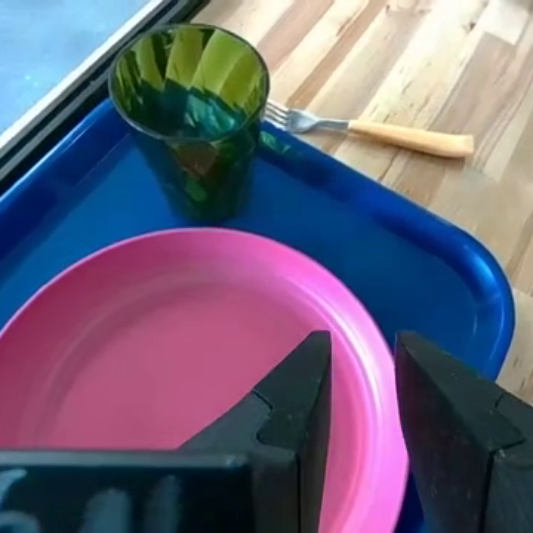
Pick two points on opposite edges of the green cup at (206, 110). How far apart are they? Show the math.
Real span: about 9.8 cm
Opposite edges: (151, 30), (246, 167)
Span in the image = sqrt((246 - 151)^2 + (167 - 30)^2) = 167 px
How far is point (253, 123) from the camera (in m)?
0.282
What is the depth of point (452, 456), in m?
0.072
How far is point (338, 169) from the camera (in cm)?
37.5
